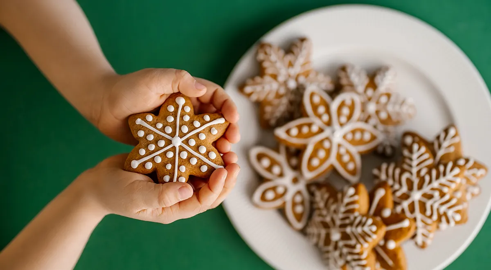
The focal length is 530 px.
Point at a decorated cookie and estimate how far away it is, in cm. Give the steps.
Position in the image: (424, 188)
Edges: (403, 135), (441, 225)
Apparent size = sqrt((441 - 403)**2 + (225 - 135)**2) = 98 px
Real size ~ 7.8 cm
Distance = focal length * real size / apparent size = 530 * 7.8 / 98 = 42.2 cm
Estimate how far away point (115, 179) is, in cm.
32.1
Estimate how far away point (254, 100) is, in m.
0.43
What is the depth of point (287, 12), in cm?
47.6
